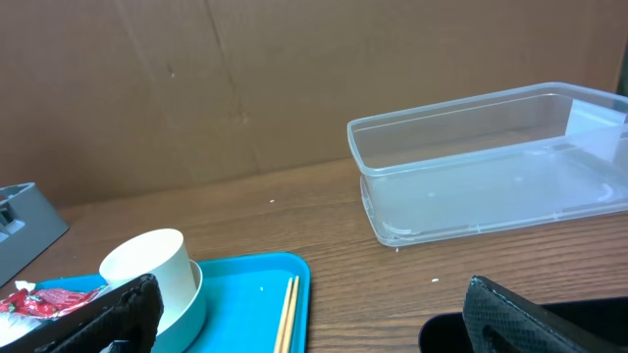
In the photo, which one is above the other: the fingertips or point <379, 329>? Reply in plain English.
The fingertips appear above point <379, 329> in the photo.
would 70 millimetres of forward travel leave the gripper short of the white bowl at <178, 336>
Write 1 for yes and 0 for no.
1
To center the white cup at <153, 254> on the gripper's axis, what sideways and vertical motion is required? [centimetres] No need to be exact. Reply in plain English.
The sideways and vertical offset from the gripper's axis to the white cup at <153, 254> is 16 centimetres left and 13 centimetres down.
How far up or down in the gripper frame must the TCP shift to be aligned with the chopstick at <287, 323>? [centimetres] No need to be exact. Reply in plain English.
The up/down offset of the chopstick at <287, 323> from the tool axis, in gripper coordinates, is 18 centimetres down.
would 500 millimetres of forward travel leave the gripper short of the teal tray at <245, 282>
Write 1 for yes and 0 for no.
0
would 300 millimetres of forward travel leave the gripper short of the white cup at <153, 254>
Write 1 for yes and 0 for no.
0
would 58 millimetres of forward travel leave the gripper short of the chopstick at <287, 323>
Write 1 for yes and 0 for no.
1
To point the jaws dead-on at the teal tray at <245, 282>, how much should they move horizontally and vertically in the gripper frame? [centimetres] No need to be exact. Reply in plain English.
To line the gripper up with the teal tray at <245, 282> in its own frame, it should move 8 centimetres left and 20 centimetres down.
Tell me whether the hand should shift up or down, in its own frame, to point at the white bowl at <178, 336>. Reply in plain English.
For pointing at the white bowl at <178, 336>, the required vertical shift in the gripper's frame is down.
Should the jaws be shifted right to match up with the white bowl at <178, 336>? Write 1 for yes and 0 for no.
0
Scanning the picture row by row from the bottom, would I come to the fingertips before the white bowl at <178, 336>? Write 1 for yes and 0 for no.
0.
